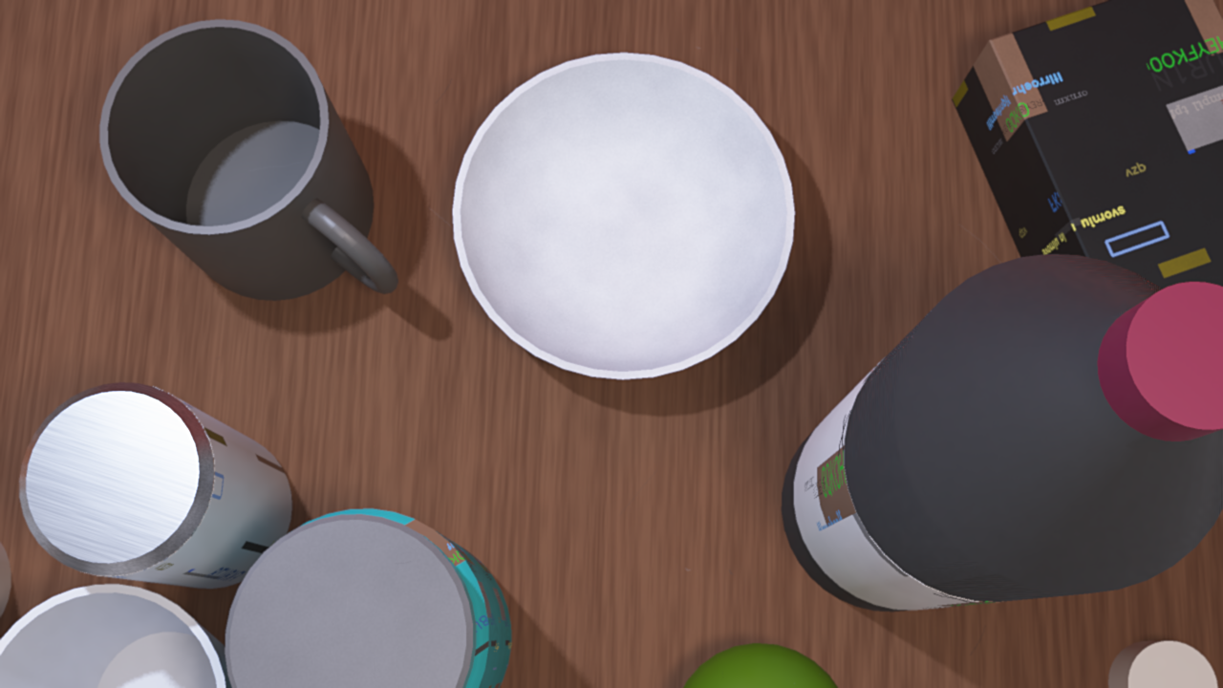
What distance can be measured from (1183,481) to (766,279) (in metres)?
0.27

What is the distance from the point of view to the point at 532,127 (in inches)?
22.76

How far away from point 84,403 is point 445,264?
0.18 meters

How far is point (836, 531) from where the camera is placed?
0.45m

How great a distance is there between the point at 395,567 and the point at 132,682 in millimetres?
185

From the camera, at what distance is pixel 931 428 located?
1.073 feet

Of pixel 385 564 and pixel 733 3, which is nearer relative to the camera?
pixel 385 564

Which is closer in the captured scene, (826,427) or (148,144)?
(826,427)

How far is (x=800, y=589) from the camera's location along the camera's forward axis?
558mm

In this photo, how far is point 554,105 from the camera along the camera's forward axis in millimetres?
578

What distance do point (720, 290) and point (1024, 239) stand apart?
13.5 cm

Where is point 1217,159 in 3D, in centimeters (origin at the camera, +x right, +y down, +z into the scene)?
(24.5, -7.5, 53.3)

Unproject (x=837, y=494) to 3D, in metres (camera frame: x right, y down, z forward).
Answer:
(0.074, 0.049, 0.431)

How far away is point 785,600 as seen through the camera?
557mm

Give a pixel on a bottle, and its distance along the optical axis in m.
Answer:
(1020, 443), 0.303 m

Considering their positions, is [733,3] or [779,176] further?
[733,3]

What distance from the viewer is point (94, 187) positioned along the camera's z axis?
596mm

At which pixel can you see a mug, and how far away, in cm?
(237, 156), 59.5 cm

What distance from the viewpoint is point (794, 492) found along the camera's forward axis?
525 millimetres
